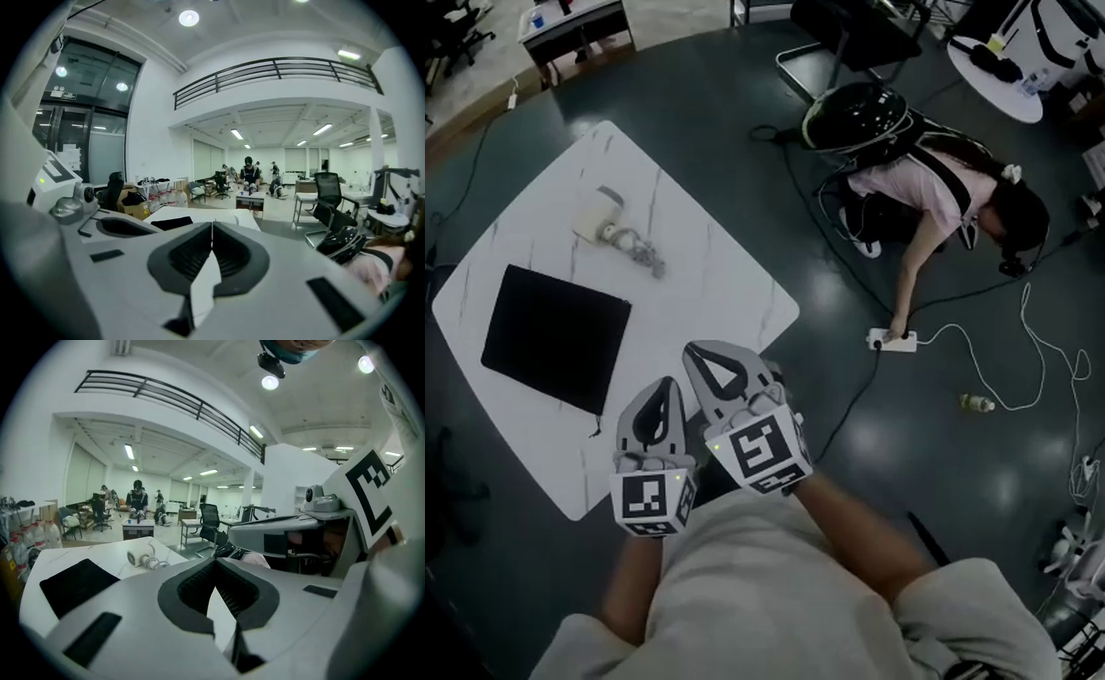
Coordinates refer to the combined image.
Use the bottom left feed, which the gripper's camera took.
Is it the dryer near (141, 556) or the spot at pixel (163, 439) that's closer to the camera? the dryer near (141, 556)
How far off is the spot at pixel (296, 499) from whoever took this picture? 2.56 meters
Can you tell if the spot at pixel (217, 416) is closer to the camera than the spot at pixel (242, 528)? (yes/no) no
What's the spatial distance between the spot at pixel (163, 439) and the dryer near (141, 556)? 3.05 meters
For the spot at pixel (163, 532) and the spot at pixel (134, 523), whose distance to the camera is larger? the spot at pixel (163, 532)
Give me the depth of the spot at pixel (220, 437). 2.23 meters
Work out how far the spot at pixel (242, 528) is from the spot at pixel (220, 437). 2.79 meters
